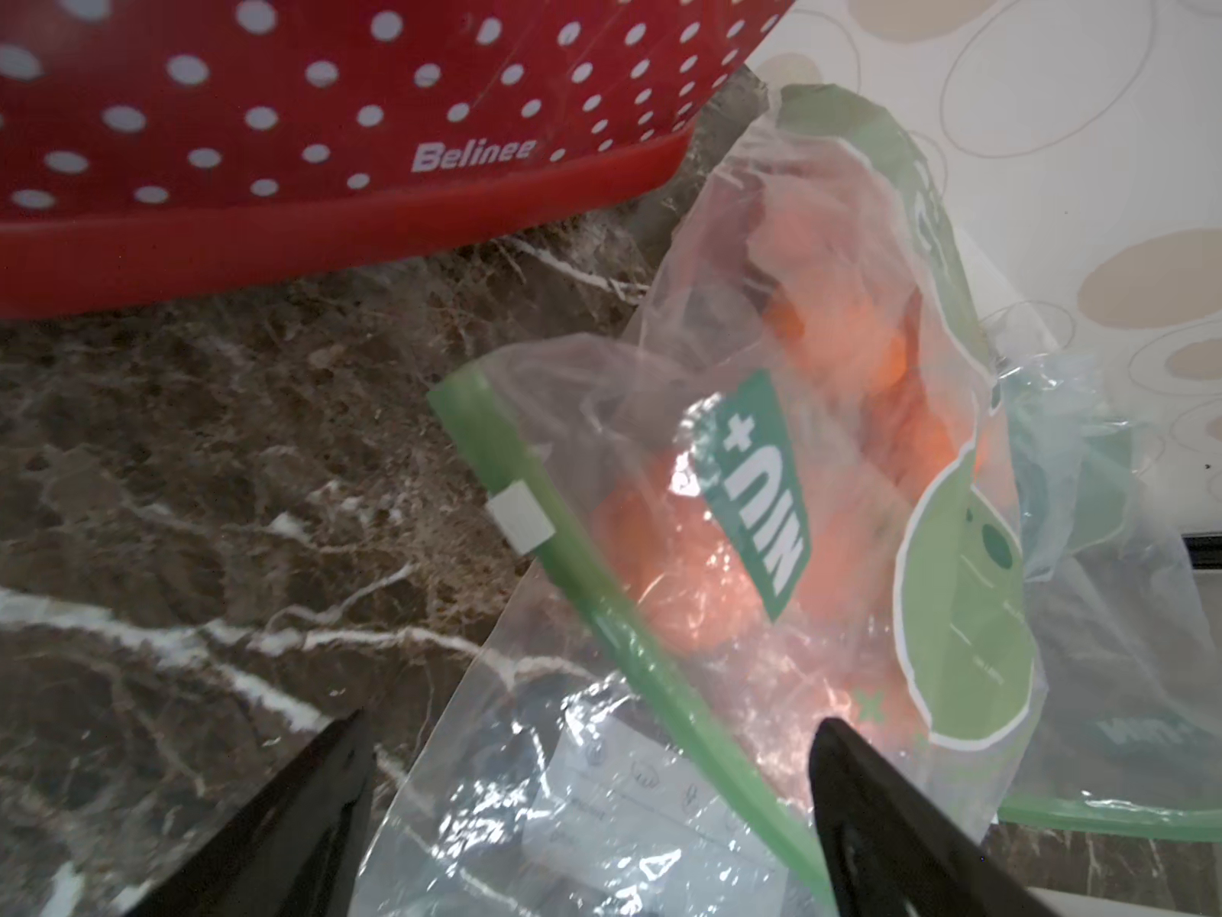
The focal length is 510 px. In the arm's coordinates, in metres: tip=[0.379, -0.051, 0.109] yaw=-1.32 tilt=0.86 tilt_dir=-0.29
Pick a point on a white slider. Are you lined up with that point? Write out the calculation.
White slider: at (521, 516)
Going straight down, the gripper lands at: (439, 676)
Error right in the picture ≈ -0.009 m, after correcting for the viewing angle (in raw pixels, the point is right of the landing spot)
Error up in the picture ≈ 0.041 m
Picture right, in the arm's axes = (cos(yaw), sin(yaw)) = (cos(-1.32), sin(-1.32)) = (0.248, -0.969)
Picture up, in the arm's axes = (-sin(yaw), cos(yaw)) = (0.969, 0.248)
Move = error right × picture right + error up × picture up = -0.009 × (0.248, -0.969) + 0.041 × (0.969, 0.248) = (0.037, 0.019) m
Goal = tip + move = (0.379, -0.051) + (0.037, 0.019) = (0.416, -0.032) m
Length of the move = √(0.037² + 0.019²) = 0.042 m
Lined up (within 0.02 m)? 0.042 ≥ 0.02, so no
